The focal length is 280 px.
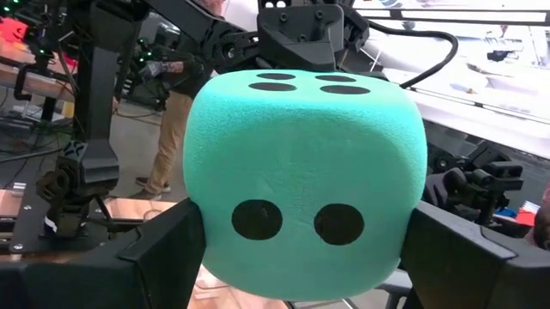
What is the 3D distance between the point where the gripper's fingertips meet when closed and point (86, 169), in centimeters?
42.1

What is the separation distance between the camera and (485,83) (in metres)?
3.237

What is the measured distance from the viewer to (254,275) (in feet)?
0.310

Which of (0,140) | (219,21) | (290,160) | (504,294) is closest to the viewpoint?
(504,294)

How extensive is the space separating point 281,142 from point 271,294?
0.055 m

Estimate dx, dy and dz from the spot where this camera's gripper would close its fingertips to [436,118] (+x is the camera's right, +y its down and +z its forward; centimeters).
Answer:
(201.6, -50.6, 340.1)

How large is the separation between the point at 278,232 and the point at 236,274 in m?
0.023

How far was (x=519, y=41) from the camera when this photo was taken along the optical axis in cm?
270.0

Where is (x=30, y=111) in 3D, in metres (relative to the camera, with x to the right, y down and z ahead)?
(-2.146, -0.401, 2.393)

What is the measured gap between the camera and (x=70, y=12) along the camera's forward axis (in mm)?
381

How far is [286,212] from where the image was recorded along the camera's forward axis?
3.41 inches

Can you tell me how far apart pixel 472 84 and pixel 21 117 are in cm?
462.0

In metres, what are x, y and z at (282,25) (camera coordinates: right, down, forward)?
(0.004, -0.093, 0.195)

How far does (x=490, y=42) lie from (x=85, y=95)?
146.23 inches

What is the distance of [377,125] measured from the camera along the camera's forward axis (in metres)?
0.077

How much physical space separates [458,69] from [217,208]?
4.186 metres

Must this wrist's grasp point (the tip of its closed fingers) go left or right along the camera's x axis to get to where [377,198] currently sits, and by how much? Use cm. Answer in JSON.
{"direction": "right", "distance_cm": 2.0}

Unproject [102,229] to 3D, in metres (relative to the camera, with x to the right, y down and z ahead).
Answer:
(-0.320, 0.133, 0.506)

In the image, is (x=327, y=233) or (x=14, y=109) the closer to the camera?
(x=327, y=233)

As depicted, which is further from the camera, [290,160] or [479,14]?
[479,14]

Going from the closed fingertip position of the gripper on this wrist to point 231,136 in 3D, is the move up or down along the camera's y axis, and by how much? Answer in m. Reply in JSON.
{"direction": "up", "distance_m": 0.025}

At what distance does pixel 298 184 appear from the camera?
84 millimetres

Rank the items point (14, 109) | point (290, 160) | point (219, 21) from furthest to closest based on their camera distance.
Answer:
point (14, 109) > point (219, 21) > point (290, 160)

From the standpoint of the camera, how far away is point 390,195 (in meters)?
0.083

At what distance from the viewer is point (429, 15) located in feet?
9.557

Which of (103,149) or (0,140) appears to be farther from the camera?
(0,140)
